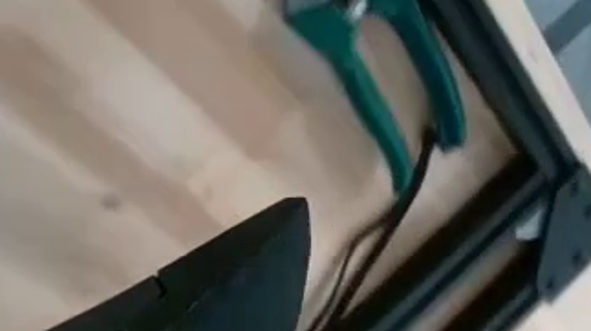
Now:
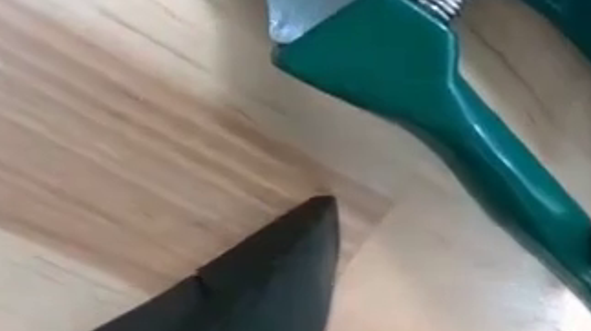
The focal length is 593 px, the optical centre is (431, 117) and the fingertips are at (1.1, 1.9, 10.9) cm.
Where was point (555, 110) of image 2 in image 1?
[392, 75]
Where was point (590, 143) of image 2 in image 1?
[405, 94]
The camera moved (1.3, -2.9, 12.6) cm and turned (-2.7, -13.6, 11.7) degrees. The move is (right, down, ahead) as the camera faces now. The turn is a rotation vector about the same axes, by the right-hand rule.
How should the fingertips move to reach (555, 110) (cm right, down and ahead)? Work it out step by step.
Match in image 1: (392, 75)
Lens distortion: small
Corrected for the turn = (392, 75) rotated by (2.7, 13.6, -11.7) degrees = (522, 41)
Parallax in y = 41 − 110 = -69 px
Pixels from centre = 41 − 117 = -76 px
Depth = (focal length × move down − pixels from centre × move ahead) / parallax = (593 × (-2.9) − (-76) × 12.6) / (-69) = (-1719.7 − (-957.6)) / (-69) = -762.1 / (-69) = 11.0 cm
Right of the camera = (x − centre x) × depth / focal length = (555 − 431) × 11.0 / 593 = 2.3 cm
Down from the camera = (y − centre y) × depth / focal length = (110 − 117) × 11.0 / 593 = -0.1 cm
Offset = (right, down, depth) − fingertips = (2.3, -0.1, 11.0) − (1.1, 1.9, 10.9) = (1.2, -2.0, 0.1) cm
Between the fingers? no
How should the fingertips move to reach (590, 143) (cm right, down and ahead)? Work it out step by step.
Match in image 1: (405, 94)
Lens distortion: small
Corrected for the turn = (405, 94) rotated by (2.7, 13.6, -11.7) degrees = (539, 57)
Parallax in y = 57 − 143 = -86 px
Pixels from centre = 57 − 117 = -60 px
Depth = (focal length × move down − pixels from centre × move ahead) / parallax = (593 × (-2.9) − (-60) × 12.6) / (-86) = (-1719.7 − (-756)) / (-86) = -963.7 / (-86) = 11.2 cm
Right of the camera = (x − centre x) × depth / focal length = (590 − 431) × 11.2 / 593 = 3.0 cm
Down from the camera = (y − centre y) × depth / focal length = (143 − 117) × 11.2 / 593 = 0.5 cm
Offset = (right, down, depth) − fingertips = (3.0, 0.5, 11.2) − (1.1, 1.9, 10.9) = (1.9, -1.4, 0.3) cm
Between the fingers? maybe
